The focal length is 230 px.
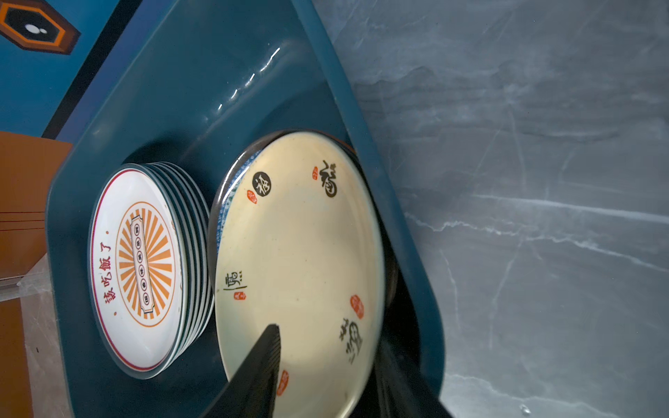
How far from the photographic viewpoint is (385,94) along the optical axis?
160 millimetres

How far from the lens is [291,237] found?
145 mm

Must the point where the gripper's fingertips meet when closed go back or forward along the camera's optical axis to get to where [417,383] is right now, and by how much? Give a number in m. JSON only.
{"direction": "back", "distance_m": 0.031}

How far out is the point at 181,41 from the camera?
0.165m

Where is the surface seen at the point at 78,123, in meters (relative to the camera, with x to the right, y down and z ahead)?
(-0.268, -0.080, 0.253)

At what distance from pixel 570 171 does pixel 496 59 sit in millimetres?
68

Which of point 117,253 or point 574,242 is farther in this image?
point 117,253

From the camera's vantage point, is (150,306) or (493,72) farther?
(150,306)

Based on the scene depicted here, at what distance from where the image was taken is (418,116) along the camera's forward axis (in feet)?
0.494

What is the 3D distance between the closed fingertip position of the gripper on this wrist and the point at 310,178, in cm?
7.6

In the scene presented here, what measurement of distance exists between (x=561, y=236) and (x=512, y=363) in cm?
6.9

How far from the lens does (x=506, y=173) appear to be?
13.0cm

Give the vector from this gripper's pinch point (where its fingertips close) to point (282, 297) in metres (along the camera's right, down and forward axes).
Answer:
(-0.026, 0.004, 0.049)

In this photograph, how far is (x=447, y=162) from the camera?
5.62 inches

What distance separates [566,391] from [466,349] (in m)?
0.044

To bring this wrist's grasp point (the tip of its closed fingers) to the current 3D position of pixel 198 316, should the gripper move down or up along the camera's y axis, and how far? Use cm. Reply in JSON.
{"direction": "down", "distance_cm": 3.8}

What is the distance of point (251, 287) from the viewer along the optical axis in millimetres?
162

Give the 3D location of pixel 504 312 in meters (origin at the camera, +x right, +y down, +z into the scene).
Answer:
(0.098, 0.057, 0.130)

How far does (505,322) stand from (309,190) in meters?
0.129

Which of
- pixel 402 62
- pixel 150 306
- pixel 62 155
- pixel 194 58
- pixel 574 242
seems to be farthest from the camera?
pixel 62 155

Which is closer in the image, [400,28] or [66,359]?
[400,28]

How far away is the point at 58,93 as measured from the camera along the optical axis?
8.58 inches

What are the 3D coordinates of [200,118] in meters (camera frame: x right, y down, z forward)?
(-0.120, -0.075, 0.224)

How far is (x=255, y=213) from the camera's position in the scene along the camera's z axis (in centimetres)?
16.6

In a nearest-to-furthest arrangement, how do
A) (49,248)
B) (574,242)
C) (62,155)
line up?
(574,242) < (49,248) < (62,155)

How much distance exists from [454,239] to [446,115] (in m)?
0.070

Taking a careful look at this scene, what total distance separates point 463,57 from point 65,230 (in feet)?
1.342
